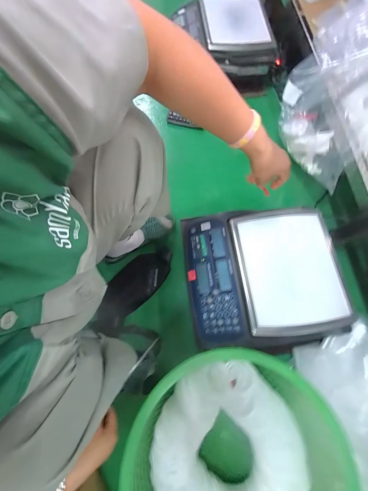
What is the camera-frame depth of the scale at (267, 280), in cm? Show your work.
Edges: (187, 288), (345, 288)
True size parallel to the image plane: about 42.1 cm
Size in the image = 345 - 187 = 158 px
Focal length: about 200 px
Depth = focal length * true size / size in the image = 200 * 42.1 / 158 = 53.3 cm
